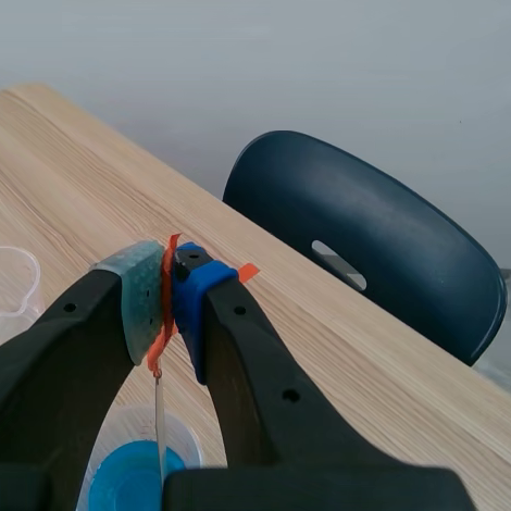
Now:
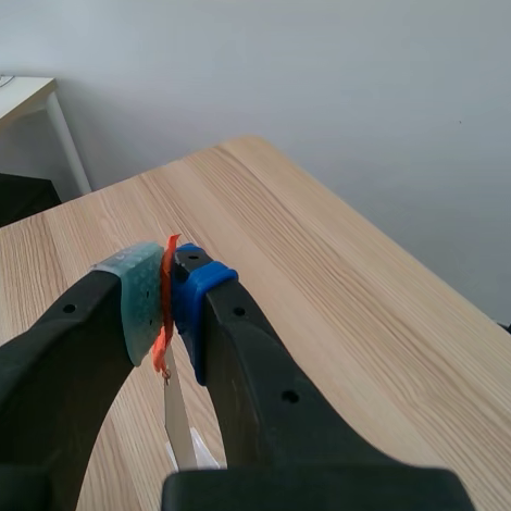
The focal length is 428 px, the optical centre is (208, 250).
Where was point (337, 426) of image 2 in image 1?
on the gripper
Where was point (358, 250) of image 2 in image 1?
[117, 155]
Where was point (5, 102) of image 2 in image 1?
out of view
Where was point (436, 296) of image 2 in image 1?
[169, 177]
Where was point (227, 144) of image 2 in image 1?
[16, 90]
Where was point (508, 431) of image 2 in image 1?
[202, 240]
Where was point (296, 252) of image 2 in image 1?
[69, 159]
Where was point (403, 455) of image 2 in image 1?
hidden
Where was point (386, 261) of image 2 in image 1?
[137, 160]
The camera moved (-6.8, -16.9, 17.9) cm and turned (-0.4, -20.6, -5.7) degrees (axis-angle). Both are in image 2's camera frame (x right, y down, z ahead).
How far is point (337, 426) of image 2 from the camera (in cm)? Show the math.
Same point in image 1: it moves with the camera, so can't triangulate
Depth by eye ≈ 6.0 cm
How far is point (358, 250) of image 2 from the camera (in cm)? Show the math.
Same point in image 1: (117, 155)
Lens distortion: small
Corrected for the turn = (117, 155) rotated by (0.4, 20.6, 5.7) degrees = (282, 152)
Parallax in y = 152 − 250 = -98 px
Pixels from centre = 152 − 250 = -98 px
Depth = (focal length × move down − pixels from centre × move ahead) ÷ parallax = (428 × (-16.9) − (-98) × 17.9) ÷ (-98) = (-7233.2 − (-1754.2)) ÷ (-98) = -5479 ÷ (-98) = 55.9 cm
